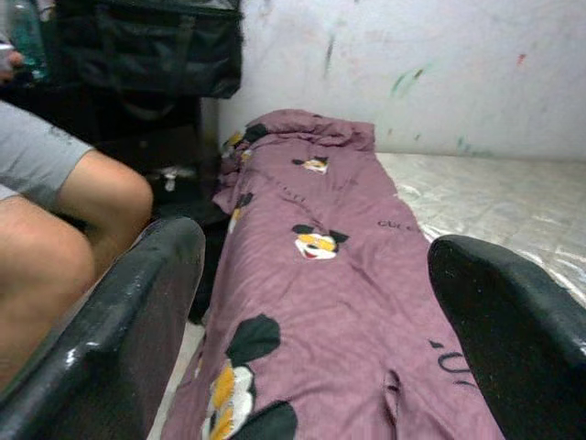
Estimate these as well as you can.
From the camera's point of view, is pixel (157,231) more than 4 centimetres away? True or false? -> true
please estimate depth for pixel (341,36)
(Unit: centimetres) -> around 131.4 centimetres
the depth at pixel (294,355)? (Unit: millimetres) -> around 528 millimetres
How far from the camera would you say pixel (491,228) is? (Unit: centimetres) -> around 96.8 centimetres
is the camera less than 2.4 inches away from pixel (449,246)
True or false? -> false
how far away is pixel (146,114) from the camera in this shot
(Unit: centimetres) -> around 96.8 centimetres
